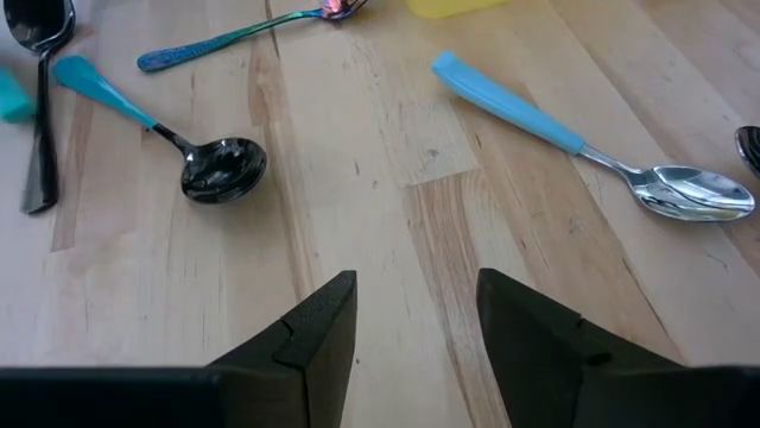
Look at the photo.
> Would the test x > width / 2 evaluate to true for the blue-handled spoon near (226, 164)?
no
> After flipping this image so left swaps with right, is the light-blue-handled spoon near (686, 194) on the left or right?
left
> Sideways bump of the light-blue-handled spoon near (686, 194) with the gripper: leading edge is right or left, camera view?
right
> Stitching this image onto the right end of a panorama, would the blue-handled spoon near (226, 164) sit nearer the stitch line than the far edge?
yes
